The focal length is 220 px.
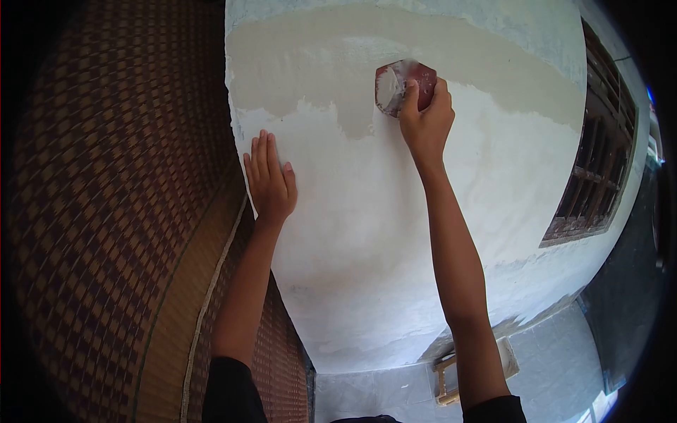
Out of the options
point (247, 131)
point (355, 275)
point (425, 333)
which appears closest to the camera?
point (247, 131)

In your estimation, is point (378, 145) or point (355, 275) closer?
point (378, 145)

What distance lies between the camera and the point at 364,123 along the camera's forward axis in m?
0.337

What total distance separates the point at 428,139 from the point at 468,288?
0.733 ft

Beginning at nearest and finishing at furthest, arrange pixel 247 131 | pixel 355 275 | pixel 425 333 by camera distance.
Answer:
pixel 247 131 < pixel 355 275 < pixel 425 333

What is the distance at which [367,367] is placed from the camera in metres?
1.166

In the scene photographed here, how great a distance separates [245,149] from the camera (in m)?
0.353

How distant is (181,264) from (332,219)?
31.2cm

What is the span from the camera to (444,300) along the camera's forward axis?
0.299 meters

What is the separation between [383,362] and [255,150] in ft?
4.446

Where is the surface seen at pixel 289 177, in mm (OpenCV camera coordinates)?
(-86, -70, 376)

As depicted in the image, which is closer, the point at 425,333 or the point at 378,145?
the point at 378,145

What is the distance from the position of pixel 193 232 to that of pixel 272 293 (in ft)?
1.850

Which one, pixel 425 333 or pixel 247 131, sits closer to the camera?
pixel 247 131

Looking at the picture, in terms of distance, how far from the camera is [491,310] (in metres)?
0.783

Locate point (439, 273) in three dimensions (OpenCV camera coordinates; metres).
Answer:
(0.157, 0.088, 0.303)

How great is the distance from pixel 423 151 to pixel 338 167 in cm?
16.5

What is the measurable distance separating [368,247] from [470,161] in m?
0.297

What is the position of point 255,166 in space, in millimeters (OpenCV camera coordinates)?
(-145, -90, 356)

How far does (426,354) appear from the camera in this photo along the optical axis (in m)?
1.075

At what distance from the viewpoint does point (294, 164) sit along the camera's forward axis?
378 millimetres

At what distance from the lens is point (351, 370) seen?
1.188 m

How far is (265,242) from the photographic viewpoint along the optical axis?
1.228 ft
